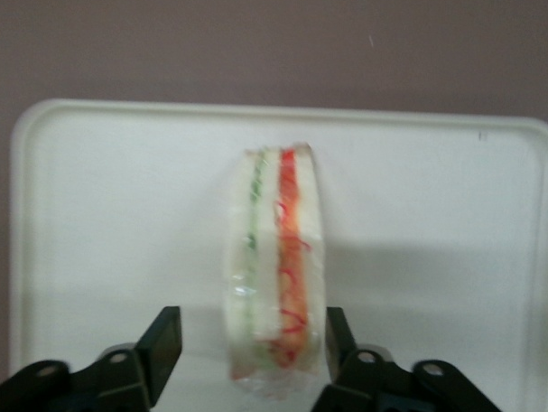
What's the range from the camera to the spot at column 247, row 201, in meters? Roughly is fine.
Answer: 0.19 meters
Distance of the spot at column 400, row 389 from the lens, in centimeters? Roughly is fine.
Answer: 10 centimeters
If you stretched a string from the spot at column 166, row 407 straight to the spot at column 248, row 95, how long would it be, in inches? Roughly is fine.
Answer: 9 inches
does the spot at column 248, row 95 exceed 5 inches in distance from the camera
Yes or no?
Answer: yes
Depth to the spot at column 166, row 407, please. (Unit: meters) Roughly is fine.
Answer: 0.25 meters
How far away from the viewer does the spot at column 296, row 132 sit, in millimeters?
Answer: 243 millimeters
